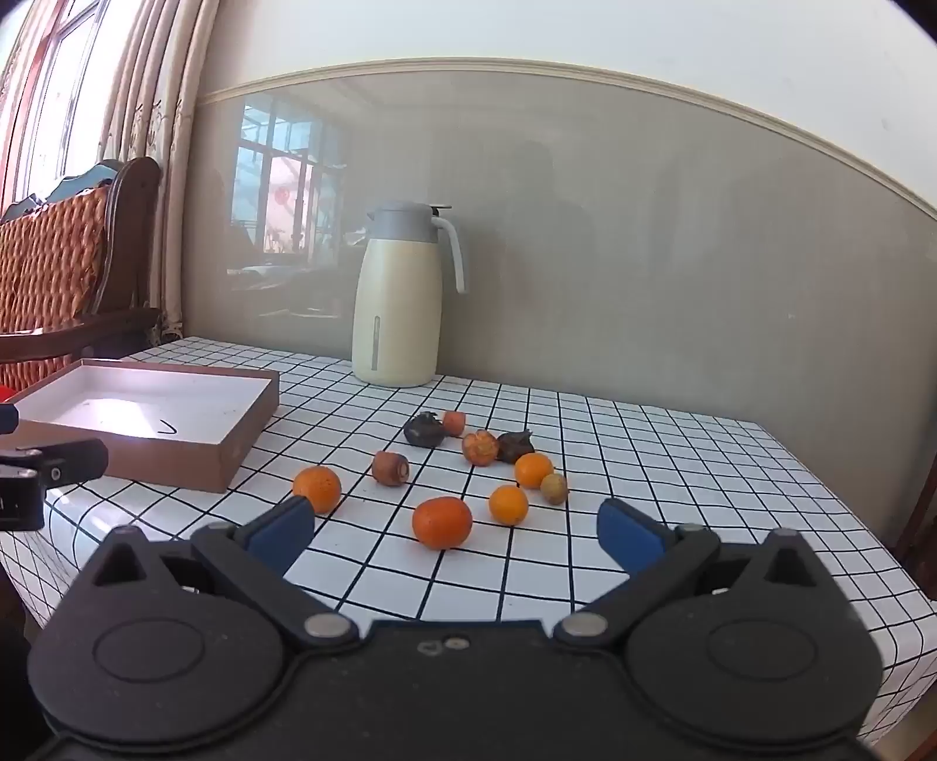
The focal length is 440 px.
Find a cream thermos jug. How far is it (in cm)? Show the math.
Pixel: (397, 299)
Opposite edges: (398, 386), (422, 204)
Span in pixels = sqrt((422 - 398)^2 + (386 - 204)^2) = 184 px
True span: about 27.0 cm
Distance = focal length * true span / span in pixels = 440 * 27.0 / 184 = 64.6 cm
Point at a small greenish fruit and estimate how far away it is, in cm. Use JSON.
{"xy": [554, 487], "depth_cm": 37.6}
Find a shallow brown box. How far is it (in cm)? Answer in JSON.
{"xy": [222, 463], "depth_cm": 32.7}
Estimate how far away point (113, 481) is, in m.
0.305
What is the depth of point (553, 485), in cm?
37.7
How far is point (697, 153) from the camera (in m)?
0.573
